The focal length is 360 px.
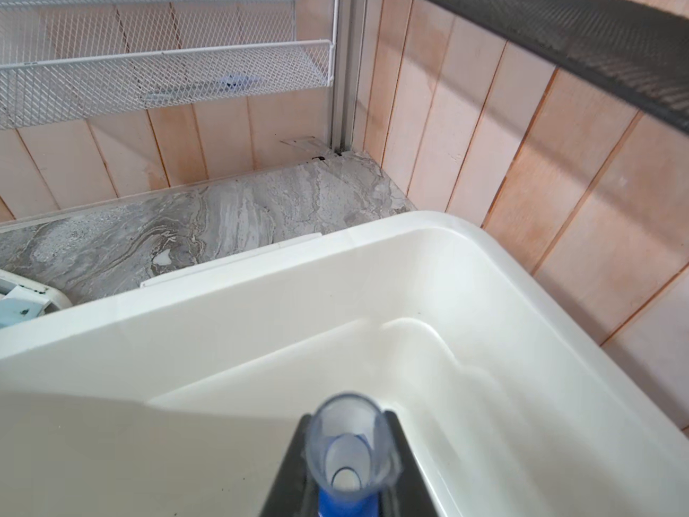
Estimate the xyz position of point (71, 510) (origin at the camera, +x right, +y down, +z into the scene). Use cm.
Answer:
(-12.4, 10.7, 17.1)

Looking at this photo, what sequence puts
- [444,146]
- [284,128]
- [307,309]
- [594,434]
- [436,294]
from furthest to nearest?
[284,128] > [444,146] > [436,294] > [307,309] > [594,434]

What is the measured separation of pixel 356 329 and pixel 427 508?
14.5 cm

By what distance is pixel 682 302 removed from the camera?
0.23 metres

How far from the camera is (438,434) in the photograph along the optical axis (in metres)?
0.24

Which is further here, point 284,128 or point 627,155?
point 284,128

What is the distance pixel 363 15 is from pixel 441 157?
21.1 centimetres

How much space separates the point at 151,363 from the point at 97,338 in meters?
0.03

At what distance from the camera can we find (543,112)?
27.6 cm

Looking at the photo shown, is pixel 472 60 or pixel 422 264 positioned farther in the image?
pixel 472 60

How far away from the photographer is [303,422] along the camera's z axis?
0.300 feet

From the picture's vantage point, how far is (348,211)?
17.52 inches

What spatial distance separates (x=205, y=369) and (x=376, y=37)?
0.43 metres

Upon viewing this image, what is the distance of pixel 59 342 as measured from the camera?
13.1 centimetres

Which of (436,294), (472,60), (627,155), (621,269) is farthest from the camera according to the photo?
(472,60)

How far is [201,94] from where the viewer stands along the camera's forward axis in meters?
0.34

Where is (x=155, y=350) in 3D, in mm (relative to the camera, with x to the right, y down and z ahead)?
(-79, 35, 153)

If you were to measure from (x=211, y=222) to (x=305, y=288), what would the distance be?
11.35 inches

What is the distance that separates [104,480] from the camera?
0.18m

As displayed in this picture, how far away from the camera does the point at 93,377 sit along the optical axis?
147mm

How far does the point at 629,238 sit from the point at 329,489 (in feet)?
0.89

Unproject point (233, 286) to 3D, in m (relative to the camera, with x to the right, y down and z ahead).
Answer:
(-0.047, 0.010, 0.151)

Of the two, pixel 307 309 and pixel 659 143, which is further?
pixel 659 143
